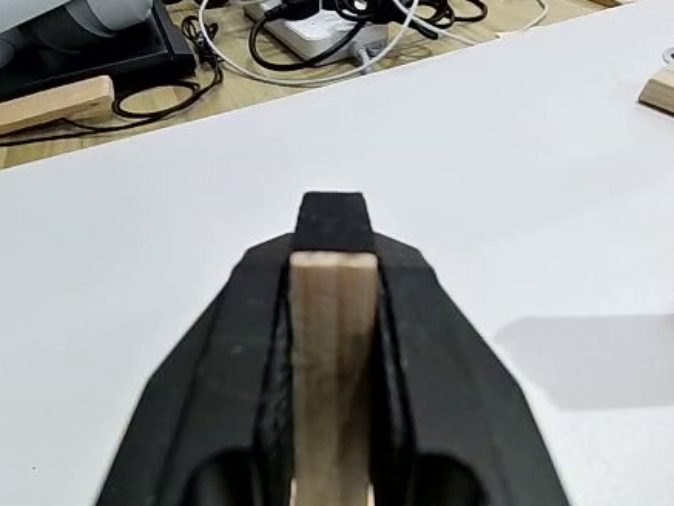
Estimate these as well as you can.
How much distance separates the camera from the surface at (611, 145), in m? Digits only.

0.297

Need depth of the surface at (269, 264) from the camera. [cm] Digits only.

8.1

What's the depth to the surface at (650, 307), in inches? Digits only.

8.1

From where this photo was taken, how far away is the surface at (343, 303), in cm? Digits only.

7.3

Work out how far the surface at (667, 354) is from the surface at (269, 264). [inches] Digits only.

7.3

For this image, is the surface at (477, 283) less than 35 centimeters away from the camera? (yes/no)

yes

